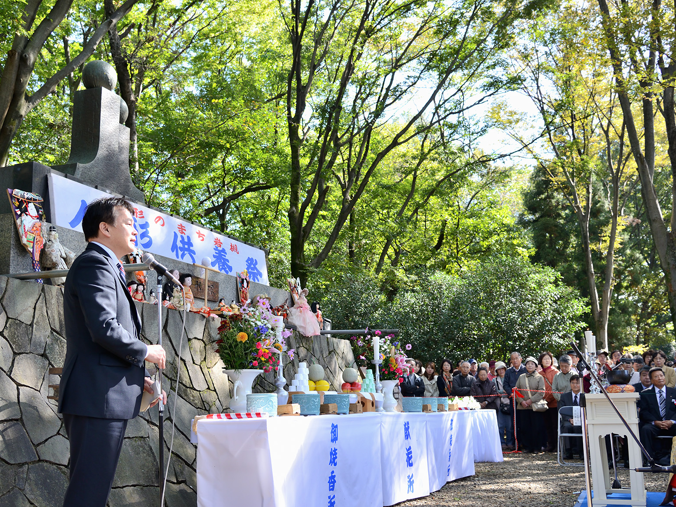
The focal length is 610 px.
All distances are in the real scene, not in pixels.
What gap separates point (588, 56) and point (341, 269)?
794 centimetres

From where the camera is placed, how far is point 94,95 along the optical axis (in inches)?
285

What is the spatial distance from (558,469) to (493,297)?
7925mm

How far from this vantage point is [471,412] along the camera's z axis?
811cm

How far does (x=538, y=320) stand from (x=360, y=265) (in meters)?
5.27

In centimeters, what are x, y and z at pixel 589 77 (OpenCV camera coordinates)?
(599, -420, 1452)

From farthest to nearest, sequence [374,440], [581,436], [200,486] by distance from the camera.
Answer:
[581,436] → [374,440] → [200,486]

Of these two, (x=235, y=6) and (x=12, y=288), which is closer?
(x=12, y=288)

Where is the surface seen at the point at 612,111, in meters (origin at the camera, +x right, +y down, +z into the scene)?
(6.96, -3.58, 15.40)

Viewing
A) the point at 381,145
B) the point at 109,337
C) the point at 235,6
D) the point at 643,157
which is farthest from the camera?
the point at 381,145

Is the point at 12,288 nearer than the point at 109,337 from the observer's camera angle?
No

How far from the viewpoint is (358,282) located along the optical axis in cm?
1595

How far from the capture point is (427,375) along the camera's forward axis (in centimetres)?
1163

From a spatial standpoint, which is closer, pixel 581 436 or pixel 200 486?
pixel 200 486

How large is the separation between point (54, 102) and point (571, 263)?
65.4 feet

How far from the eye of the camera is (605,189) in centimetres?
2333

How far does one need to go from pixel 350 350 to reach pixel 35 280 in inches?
191

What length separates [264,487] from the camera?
11.9 feet

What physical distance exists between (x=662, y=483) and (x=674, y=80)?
20.2 feet

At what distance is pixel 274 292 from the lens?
927 centimetres

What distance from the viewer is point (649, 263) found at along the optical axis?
2870 centimetres

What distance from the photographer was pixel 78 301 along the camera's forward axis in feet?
8.19

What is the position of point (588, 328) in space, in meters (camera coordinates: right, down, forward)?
(9.91, 2.98, 24.15)
